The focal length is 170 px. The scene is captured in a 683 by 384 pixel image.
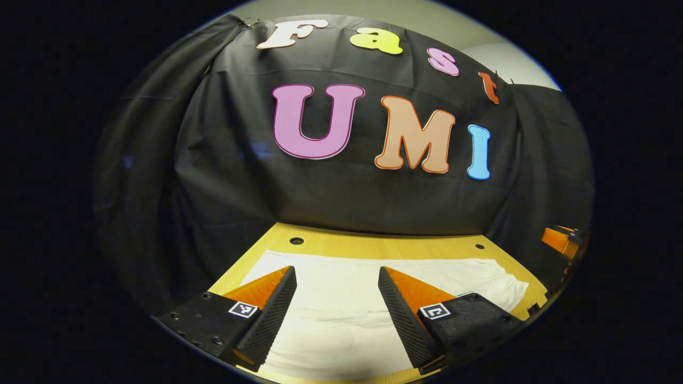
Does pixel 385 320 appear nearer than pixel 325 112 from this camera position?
Yes

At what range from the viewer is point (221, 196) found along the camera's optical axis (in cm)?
53.5

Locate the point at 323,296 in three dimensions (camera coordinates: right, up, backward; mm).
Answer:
(-37, -252, -313)

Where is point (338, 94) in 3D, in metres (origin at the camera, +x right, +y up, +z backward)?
(-0.007, 0.382, -0.475)

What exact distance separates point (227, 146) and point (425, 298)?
2.266 feet

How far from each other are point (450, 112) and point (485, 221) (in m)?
0.569

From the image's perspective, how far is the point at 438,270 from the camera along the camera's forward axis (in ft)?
1.327

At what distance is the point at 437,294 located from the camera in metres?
0.087

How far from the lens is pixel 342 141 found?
0.516 metres

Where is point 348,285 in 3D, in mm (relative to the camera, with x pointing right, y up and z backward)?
(19, -246, -356)

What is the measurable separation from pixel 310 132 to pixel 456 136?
52.9cm

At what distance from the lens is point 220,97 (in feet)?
1.429

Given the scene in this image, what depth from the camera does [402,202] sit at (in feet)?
1.877

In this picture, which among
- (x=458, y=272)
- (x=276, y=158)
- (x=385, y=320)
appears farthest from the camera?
(x=276, y=158)

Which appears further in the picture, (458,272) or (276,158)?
(276,158)

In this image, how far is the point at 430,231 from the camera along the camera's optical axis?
0.604 m

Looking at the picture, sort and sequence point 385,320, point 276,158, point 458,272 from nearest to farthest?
point 385,320 → point 458,272 → point 276,158

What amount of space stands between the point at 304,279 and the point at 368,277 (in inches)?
6.44

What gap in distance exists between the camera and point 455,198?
53.8cm

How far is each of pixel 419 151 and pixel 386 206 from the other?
9.76 inches

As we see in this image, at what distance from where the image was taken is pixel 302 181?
56.0 cm

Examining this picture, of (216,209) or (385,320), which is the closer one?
(385,320)

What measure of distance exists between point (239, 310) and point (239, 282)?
0.334 meters
